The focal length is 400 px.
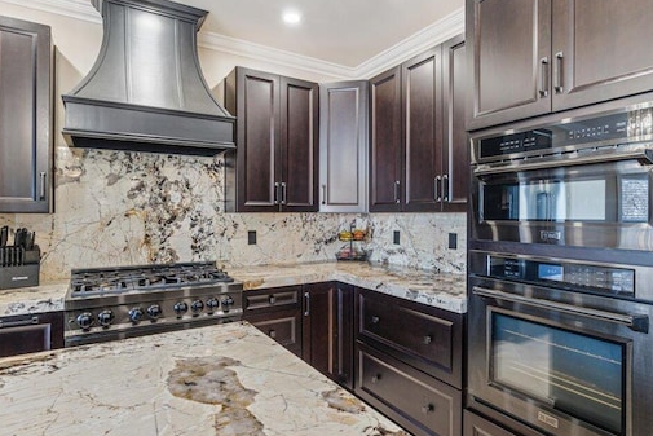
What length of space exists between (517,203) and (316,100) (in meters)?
2.03

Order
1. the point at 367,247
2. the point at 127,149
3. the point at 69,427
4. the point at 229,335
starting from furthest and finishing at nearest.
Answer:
1. the point at 367,247
2. the point at 127,149
3. the point at 229,335
4. the point at 69,427

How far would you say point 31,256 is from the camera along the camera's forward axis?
7.91ft

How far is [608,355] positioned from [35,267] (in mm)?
2920

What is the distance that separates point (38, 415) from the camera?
32.1 inches

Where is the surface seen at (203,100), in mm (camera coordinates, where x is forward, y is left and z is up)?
(2767, 841, 809)

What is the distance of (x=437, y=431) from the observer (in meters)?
2.18

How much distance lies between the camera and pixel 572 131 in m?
1.54

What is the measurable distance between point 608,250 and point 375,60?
8.87 ft

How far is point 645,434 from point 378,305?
5.01ft

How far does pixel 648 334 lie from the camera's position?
1.32 m

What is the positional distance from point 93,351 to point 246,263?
7.17 ft

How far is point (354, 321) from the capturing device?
288cm

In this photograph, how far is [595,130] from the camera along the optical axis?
1471 millimetres

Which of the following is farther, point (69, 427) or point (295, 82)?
point (295, 82)

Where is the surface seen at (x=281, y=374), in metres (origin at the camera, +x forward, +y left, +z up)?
(1.00, 0.11, -0.39)

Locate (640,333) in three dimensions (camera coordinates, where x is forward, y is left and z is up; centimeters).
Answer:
(134, -108, -39)

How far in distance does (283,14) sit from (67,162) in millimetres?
1789

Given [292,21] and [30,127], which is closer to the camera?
[30,127]

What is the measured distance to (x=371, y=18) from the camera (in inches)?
111

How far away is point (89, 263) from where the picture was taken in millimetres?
2809

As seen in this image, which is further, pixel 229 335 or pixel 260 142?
pixel 260 142

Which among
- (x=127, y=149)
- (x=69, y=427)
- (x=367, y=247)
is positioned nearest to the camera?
(x=69, y=427)
